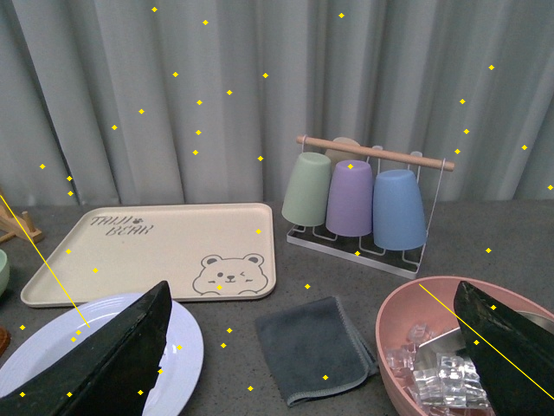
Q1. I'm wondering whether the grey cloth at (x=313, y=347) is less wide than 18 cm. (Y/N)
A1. Y

